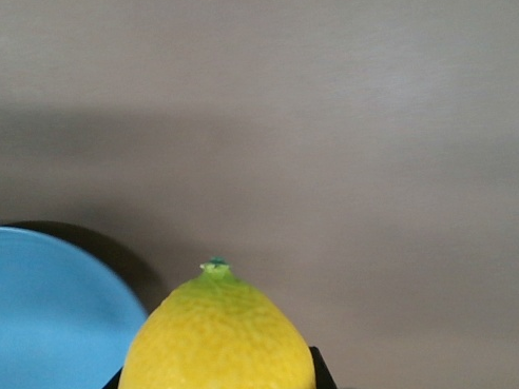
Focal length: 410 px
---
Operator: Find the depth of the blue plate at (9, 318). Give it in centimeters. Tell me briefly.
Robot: Close to 27.8 cm.
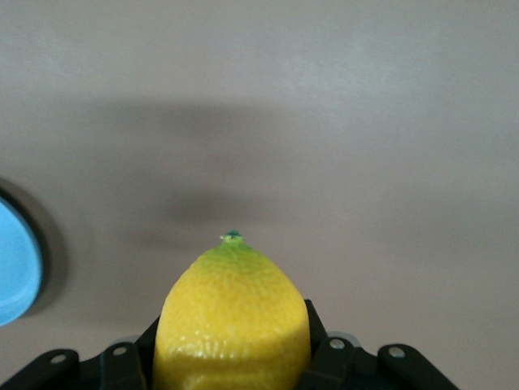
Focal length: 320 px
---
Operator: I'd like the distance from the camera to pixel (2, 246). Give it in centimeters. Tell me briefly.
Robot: Approximately 36.5 cm.
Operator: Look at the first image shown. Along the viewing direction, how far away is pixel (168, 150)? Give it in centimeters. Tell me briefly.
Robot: The camera is 27.0 cm from pixel (168, 150).
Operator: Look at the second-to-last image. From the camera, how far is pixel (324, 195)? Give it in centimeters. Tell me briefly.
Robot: Approximately 27.9 cm.
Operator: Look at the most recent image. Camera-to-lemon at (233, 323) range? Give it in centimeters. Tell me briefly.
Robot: Roughly 9.6 cm from the viewpoint.
